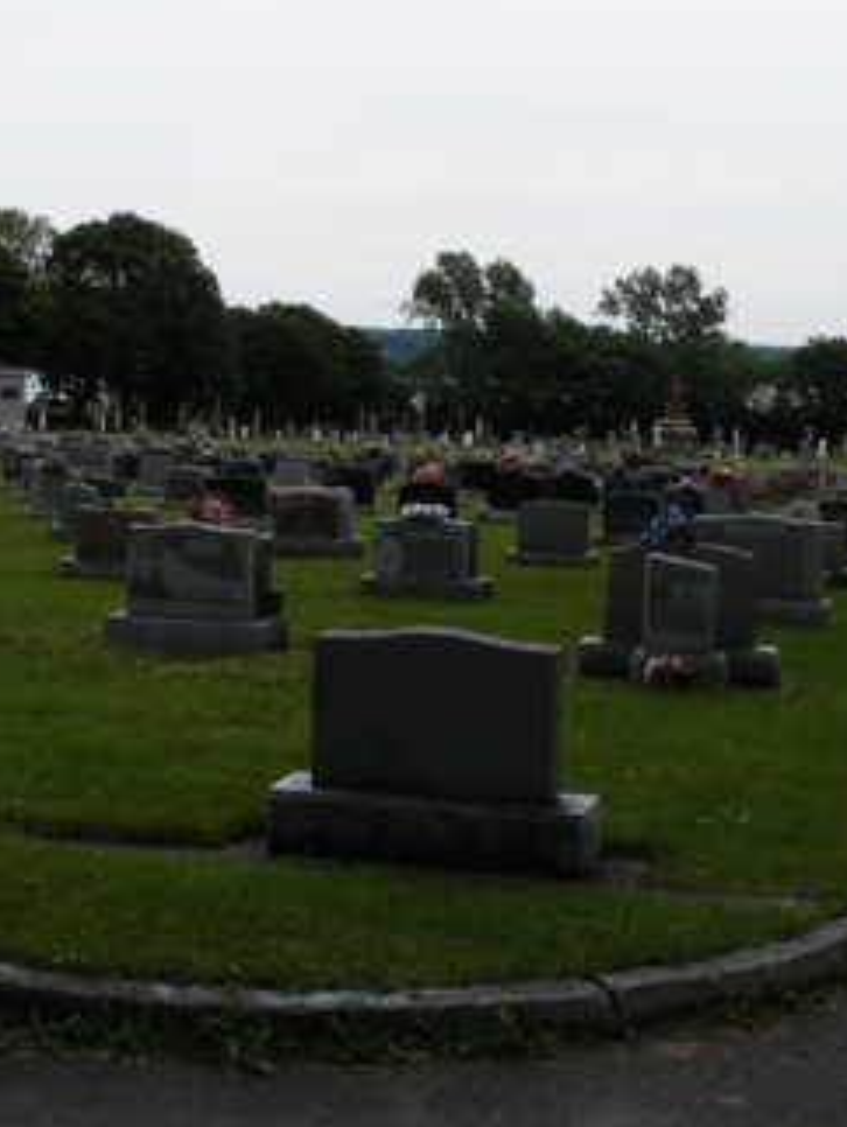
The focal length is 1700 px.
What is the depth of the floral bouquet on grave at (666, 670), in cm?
1282.8
